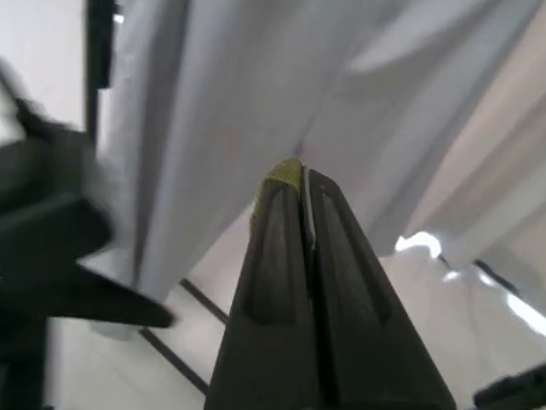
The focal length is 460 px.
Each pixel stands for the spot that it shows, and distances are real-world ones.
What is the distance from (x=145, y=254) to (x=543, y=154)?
3.068 feet

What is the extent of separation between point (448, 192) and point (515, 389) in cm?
69.0

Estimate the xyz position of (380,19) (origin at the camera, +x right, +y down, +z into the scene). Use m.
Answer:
(0.104, -0.182, 0.443)

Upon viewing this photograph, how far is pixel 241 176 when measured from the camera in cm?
55.3

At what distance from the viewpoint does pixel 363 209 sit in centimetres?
66.3

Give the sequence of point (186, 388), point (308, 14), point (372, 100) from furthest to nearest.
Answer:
point (186, 388) > point (372, 100) > point (308, 14)

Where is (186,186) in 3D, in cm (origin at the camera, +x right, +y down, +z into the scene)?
(-9.9, -2.1, 51.2)

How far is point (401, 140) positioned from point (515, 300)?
101.3 centimetres

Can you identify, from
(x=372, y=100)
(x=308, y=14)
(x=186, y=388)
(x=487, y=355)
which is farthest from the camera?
(x=487, y=355)

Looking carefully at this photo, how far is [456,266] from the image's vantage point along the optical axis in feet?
4.297

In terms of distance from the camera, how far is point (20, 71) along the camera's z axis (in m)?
1.271

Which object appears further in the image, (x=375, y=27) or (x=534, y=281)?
(x=534, y=281)

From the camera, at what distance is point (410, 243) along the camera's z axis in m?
1.368

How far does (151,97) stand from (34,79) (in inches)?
41.87

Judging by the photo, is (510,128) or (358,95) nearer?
(358,95)

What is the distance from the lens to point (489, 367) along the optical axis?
1.198 m

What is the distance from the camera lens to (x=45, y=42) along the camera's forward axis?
136.6cm

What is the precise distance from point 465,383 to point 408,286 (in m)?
0.273

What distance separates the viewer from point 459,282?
134.0 centimetres

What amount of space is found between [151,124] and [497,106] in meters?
0.909

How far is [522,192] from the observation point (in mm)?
1120

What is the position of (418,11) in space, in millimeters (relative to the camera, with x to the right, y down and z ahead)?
(144, -191, 450)

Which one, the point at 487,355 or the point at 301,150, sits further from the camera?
the point at 487,355
